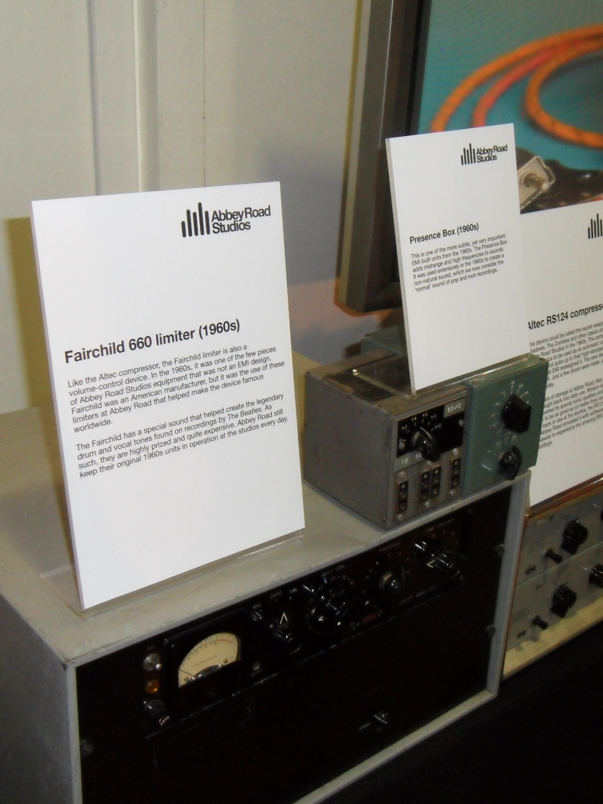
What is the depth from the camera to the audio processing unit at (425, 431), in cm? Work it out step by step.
Opposite edges: (303, 435), (540, 435)
True size parallel to the image plane ~ 22.8 cm
Size in pixels = 540 - 303 = 237 px
Focal length ~ 1050 px
Distance = focal length * true size / size in pixels = 1050 * 22.8 / 237 = 101.0 cm
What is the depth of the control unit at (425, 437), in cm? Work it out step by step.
Opposite edges: (304, 434), (540, 434)
True size parallel to the image plane ~ 22.7 cm
Size in pixels = 540 - 304 = 236 px
Distance = focal length * true size / size in pixels = 1050 * 22.7 / 236 = 101.0 cm
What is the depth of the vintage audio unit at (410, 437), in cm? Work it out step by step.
Opposite edges: (303, 434), (540, 434)
True size parallel to the image plane ~ 22.8 cm
Size in pixels = 540 - 303 = 237 px
Distance = focal length * true size / size in pixels = 1050 * 22.8 / 237 = 101.0 cm
